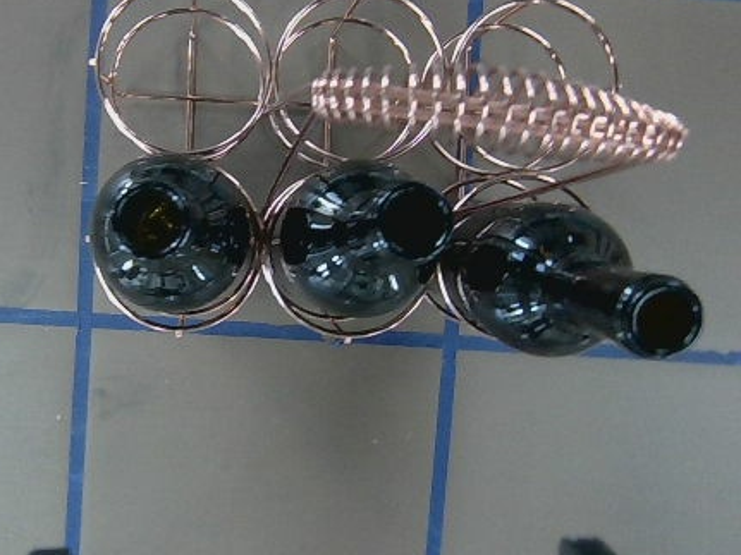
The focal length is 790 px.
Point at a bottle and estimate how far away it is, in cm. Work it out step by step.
Pixel: (540, 274)
Edges: (569, 353), (572, 207)
Size in pixels = √((572 - 569)² + (353 - 207)²) = 146 px
Physical size ≈ 6.5 cm
Distance from the camera = focal length · physical size / size in pixels = 790 · 6.5 / 146 = 35.2 cm
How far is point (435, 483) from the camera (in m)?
0.526
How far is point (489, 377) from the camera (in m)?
0.522
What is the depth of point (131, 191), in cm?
25.4
